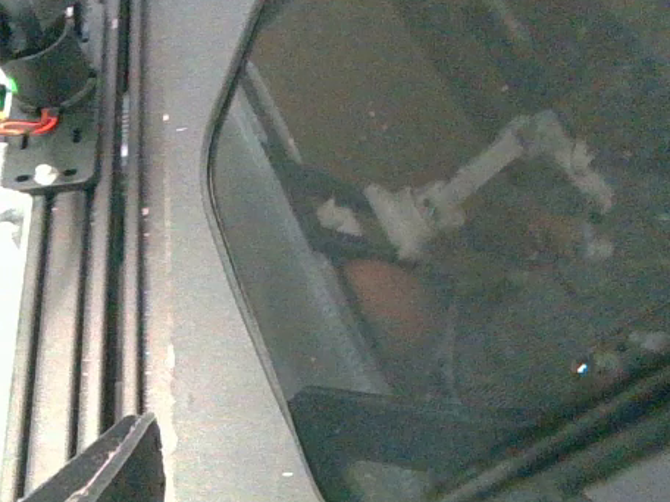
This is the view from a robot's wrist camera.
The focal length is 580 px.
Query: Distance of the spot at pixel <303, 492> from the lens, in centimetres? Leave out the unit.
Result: 31.9
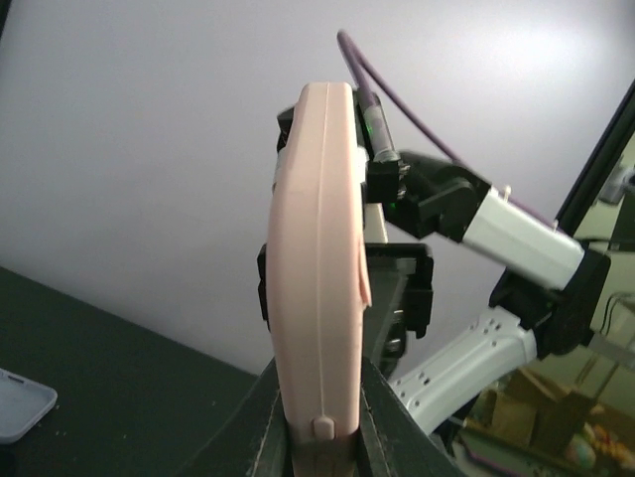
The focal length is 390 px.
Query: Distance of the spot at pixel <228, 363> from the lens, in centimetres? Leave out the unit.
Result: 67.2
